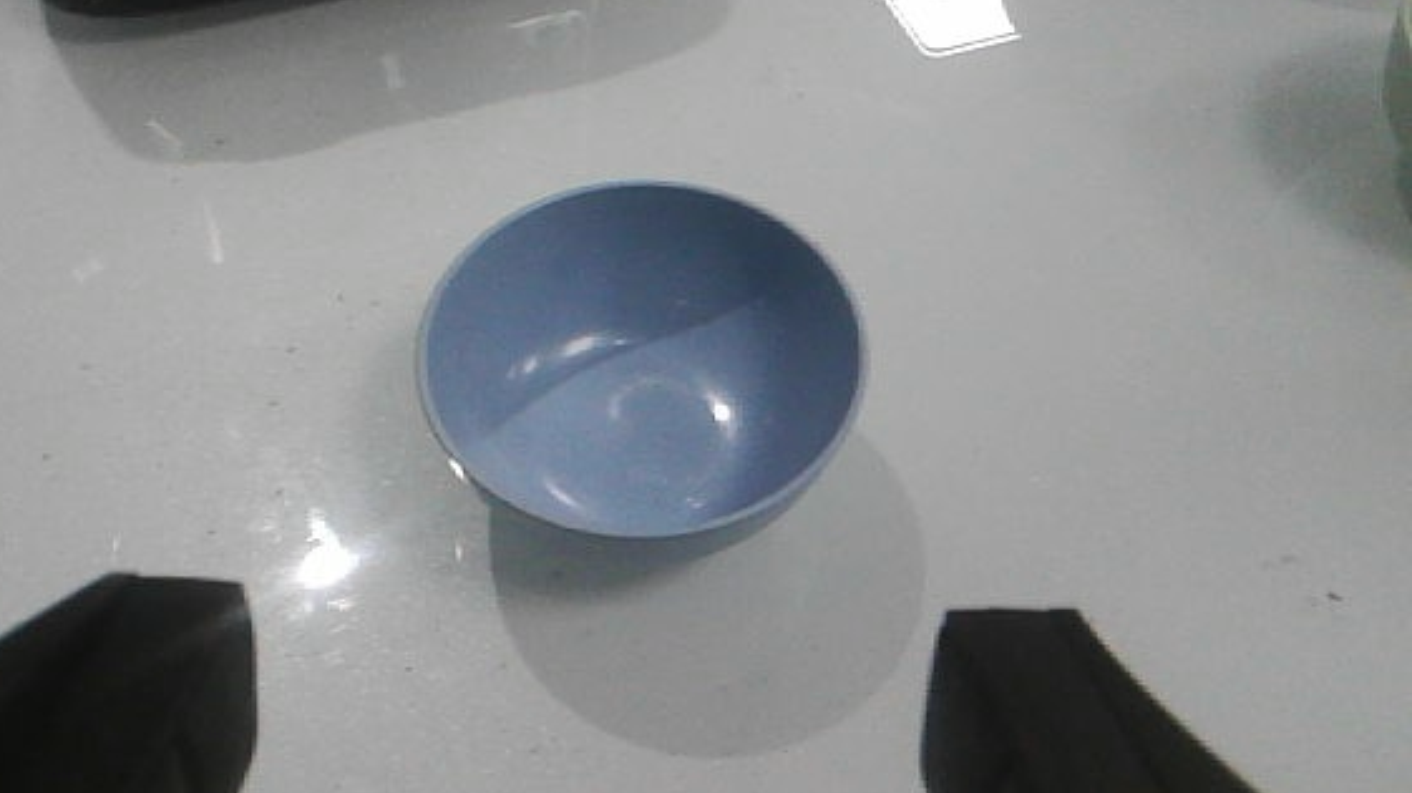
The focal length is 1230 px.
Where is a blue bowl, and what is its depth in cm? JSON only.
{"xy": [643, 351], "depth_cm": 42.4}
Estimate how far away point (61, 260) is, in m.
0.47
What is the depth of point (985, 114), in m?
0.50
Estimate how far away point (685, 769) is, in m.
0.35
